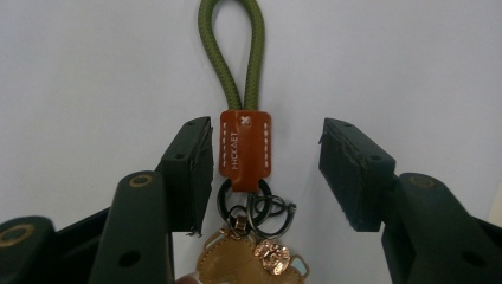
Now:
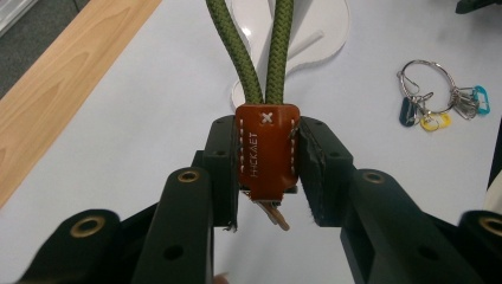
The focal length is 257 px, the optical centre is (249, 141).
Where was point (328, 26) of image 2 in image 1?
out of view
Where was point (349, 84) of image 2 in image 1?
out of view
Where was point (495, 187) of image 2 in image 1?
out of view
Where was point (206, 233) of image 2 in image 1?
on the gripper
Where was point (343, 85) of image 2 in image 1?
out of view
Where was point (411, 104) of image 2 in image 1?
out of view
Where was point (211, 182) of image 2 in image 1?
on the gripper
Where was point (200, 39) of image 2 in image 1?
out of view
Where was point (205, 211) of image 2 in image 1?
on the gripper
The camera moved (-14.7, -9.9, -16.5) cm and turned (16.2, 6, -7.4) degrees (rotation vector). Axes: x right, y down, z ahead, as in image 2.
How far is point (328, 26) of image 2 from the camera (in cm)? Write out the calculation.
In image 1: out of view, so can't triangulate
Depth by eye ≈ 34.9 cm
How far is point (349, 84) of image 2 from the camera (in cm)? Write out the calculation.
In image 1: out of view, so can't triangulate
Depth by eye ≈ 34.7 cm
